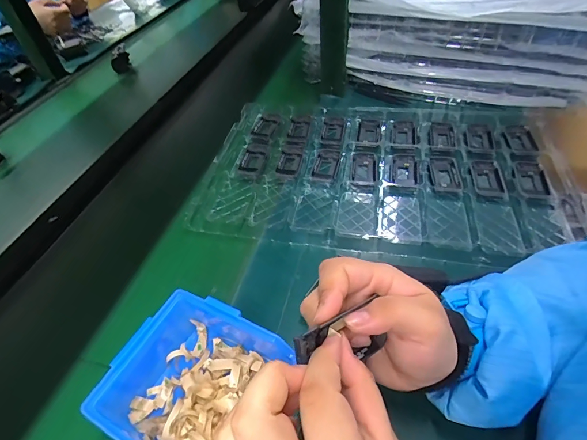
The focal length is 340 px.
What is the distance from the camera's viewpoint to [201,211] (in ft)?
1.553

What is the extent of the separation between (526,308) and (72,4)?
130.7cm

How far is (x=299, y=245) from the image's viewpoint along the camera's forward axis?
0.439 metres

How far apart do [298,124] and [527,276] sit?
16.92 inches

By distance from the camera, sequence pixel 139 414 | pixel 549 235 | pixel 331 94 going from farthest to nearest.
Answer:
pixel 331 94 > pixel 549 235 > pixel 139 414

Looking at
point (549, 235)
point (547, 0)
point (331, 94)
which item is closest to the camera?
point (549, 235)

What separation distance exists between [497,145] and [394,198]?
0.690 ft

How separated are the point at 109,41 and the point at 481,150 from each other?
1.085m

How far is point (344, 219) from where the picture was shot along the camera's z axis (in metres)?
0.461

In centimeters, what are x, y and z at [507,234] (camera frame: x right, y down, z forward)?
(26.8, 1.8, 42.8)

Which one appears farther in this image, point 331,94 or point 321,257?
point 331,94

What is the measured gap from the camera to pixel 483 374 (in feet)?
0.798

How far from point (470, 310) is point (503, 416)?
0.248 feet

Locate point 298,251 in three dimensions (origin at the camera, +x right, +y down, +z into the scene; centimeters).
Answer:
(0.7, 4.0, 43.4)

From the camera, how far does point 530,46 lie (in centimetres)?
51.6

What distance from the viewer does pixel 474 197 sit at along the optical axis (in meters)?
0.459

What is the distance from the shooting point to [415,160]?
0.524m

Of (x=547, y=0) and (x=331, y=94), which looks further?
(x=331, y=94)

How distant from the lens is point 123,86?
33.50 inches

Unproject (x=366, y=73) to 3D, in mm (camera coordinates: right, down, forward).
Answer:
(140, -281, 655)

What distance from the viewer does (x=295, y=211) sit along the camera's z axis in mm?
474

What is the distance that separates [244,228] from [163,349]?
0.587 ft
